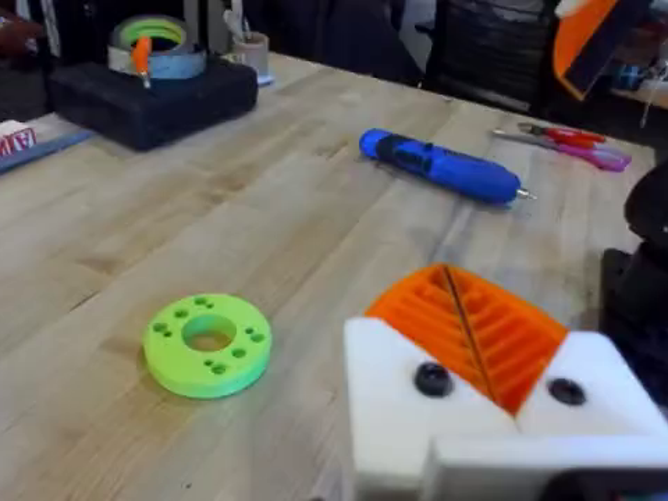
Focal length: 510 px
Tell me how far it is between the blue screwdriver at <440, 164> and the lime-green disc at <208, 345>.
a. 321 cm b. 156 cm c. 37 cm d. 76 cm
c. 37 cm
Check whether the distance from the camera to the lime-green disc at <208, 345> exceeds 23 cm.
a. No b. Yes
b. Yes
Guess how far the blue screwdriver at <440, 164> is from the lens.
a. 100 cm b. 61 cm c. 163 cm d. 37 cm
b. 61 cm
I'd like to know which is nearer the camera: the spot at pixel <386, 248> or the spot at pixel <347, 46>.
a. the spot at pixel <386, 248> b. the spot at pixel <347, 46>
a. the spot at pixel <386, 248>
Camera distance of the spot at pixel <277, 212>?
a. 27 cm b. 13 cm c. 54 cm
c. 54 cm
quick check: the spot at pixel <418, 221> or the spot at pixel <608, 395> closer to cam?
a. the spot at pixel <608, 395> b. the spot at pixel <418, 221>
a. the spot at pixel <608, 395>
